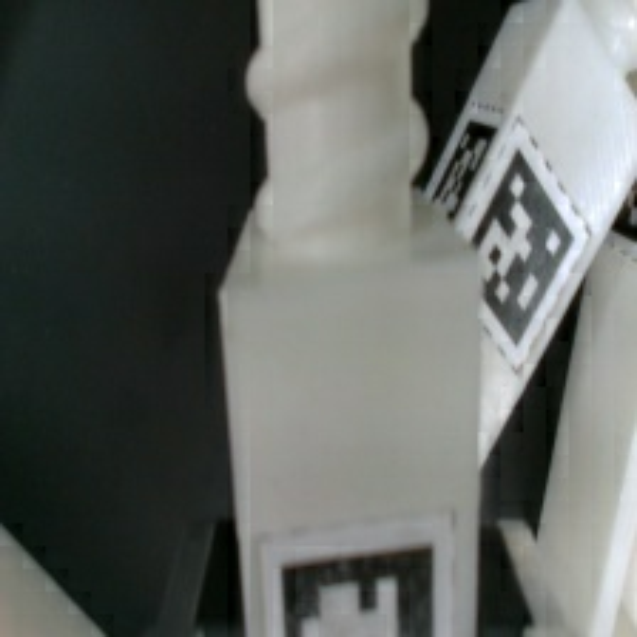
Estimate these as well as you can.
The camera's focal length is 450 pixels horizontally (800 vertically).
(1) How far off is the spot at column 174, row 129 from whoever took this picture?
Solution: About 131 millimeters.
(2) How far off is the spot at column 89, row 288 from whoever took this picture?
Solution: About 138 millimeters.
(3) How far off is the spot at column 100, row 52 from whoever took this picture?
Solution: About 127 millimeters.
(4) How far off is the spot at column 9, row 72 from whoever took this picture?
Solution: About 127 millimeters.
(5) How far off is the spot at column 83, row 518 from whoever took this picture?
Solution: About 150 millimeters.
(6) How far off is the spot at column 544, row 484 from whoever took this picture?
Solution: About 153 millimeters.
